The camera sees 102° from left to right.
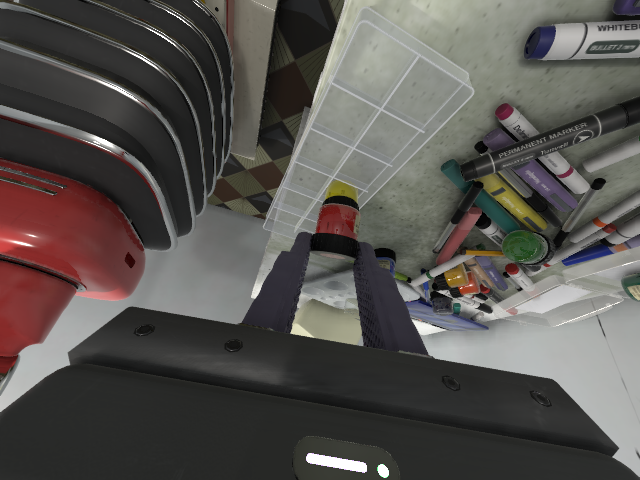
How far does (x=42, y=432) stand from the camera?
4.3 centimetres

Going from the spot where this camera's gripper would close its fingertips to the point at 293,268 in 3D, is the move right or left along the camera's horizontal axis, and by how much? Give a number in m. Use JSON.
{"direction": "left", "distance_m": 0.025}

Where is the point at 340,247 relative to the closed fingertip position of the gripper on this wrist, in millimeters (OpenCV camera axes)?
(4, -4, -25)

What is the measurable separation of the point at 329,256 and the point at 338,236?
0.03 metres

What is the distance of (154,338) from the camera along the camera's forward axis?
0.07m

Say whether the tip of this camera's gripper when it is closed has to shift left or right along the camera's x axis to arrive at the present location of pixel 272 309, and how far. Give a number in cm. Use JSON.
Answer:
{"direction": "left", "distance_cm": 2.9}

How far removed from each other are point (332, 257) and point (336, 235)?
2.8cm

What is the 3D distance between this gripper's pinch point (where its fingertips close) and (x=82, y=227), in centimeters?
40.9

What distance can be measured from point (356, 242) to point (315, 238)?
31 millimetres

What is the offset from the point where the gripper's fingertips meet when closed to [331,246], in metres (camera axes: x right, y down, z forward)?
(-0.002, -0.004, -0.026)

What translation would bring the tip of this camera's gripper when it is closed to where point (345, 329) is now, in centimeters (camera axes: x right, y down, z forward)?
(4.8, 19.7, 38.7)

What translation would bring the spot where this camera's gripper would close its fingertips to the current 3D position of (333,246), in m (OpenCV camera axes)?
(-0.001, -0.004, -0.025)

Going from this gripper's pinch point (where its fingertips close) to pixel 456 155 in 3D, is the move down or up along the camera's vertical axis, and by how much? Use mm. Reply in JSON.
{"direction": "up", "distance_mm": 81}

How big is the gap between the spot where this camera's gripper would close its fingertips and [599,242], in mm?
321

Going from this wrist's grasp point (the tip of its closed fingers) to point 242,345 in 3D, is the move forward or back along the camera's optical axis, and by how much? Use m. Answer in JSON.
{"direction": "back", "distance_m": 0.139}

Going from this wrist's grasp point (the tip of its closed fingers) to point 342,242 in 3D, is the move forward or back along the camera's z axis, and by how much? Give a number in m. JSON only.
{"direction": "back", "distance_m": 0.025}

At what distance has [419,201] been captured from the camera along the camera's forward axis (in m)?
0.27

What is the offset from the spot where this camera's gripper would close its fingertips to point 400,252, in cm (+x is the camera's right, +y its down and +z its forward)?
(10.5, 0.9, 16.2)

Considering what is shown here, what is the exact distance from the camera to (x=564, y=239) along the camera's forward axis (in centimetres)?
28.3

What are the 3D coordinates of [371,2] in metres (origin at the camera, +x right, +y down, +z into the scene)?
(0.028, -0.131, 0.142)
